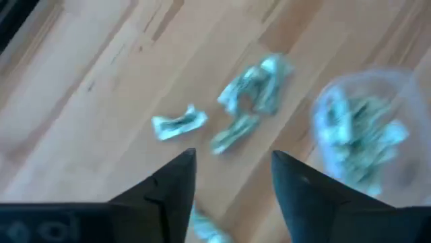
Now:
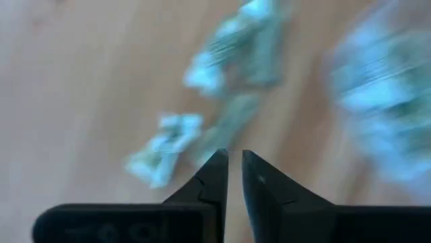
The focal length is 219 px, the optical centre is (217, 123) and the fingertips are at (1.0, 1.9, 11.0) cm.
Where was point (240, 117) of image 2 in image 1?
[243, 129]
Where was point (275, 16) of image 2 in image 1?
[279, 73]
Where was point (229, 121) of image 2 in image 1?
[236, 130]
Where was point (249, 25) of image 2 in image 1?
[263, 75]
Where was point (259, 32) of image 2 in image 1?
[268, 80]
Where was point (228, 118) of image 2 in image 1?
[236, 128]
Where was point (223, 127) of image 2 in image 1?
[232, 133]
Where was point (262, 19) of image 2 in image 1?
[272, 73]
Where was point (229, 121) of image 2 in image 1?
[236, 129]
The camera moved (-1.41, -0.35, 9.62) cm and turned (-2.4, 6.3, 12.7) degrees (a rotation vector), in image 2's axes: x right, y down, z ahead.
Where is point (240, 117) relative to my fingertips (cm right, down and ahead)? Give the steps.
Match in image 1: (243, 129)
Lens distortion: small
Corrected for the turn = (243, 129) rotated by (2.4, -6.3, -12.7) degrees = (219, 117)
Disparity in x = 219 − 240 = -21 px
Pixels from centre = 219 − 217 = 2 px
Depth = (focal length × move right − pixels from centre × move ahead) ÷ disparity = (219 × (-1.41) − 2 × 9.62) ÷ (-21) = (-308.79 − 19.24) ÷ (-21) = -328.03 ÷ (-21) = 15.6 cm
Right of the camera = (x − centre x) × depth ÷ focal length = (240 − 217) × 15.6 ÷ 219 = 1.6 cm
Down from the camera = (y − centre y) × depth ÷ focal length = (117 − 123) × 15.6 ÷ 219 = -0.4 cm
From the fingertips = (right, down, depth) − fingertips = (1.6, -0.4, 15.6) − (1.0, 1.9, 11.0) = (0.6, -2.3, 4.6) cm
Would the fingertips close on that exact spot? no
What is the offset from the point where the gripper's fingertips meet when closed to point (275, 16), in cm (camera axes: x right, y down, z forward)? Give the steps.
Match in image 1: (279, 73)
Lens distortion: small
Corrected for the turn = (279, 73) rotated by (2.4, -6.3, -12.7) degrees = (241, 55)
Disparity in y = 55 − 16 = 39 px
Pixels from centre = 55 − 123 = -68 px
Depth = (focal length × move down − pixels from centre × move ahead) ÷ disparity = (219 × (-0.35) − (-68) × 9.62) ÷ 39 = (-76.65 − (-654.16)) ÷ 39 = 577.51 ÷ 39 = 14.8 cm
Right of the camera = (x − centre x) × depth ÷ focal length = (275 − 217) × 14.8 ÷ 219 = 3.9 cm
Down from the camera = (y − centre y) × depth ÷ focal length = (16 − 123) × 14.8 ÷ 219 = -7.2 cm
From the fingertips = (right, down, depth) − fingertips = (3.9, -7.2, 14.8) − (1.0, 1.9, 11.0) = (2.9, -9.1, 3.8) cm
Would the fingertips close on that exact spot? no
